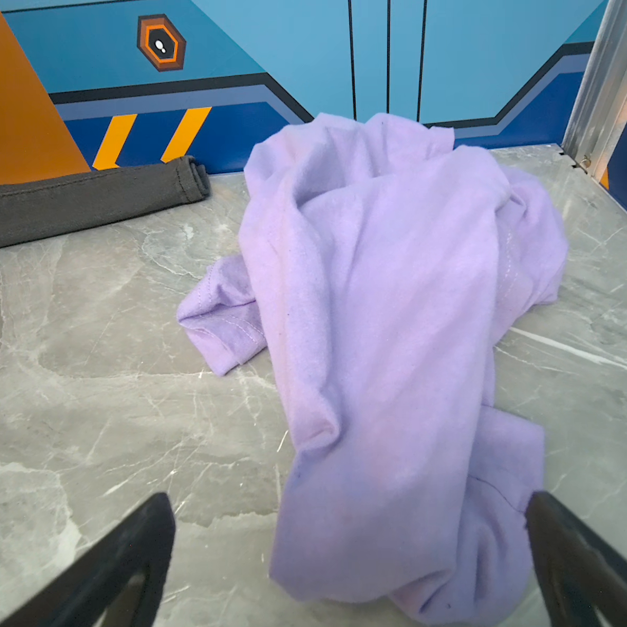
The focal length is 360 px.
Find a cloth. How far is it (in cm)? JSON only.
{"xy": [401, 243], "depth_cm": 20.5}
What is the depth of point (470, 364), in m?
0.150
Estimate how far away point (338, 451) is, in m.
0.153
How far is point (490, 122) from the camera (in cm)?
41.7
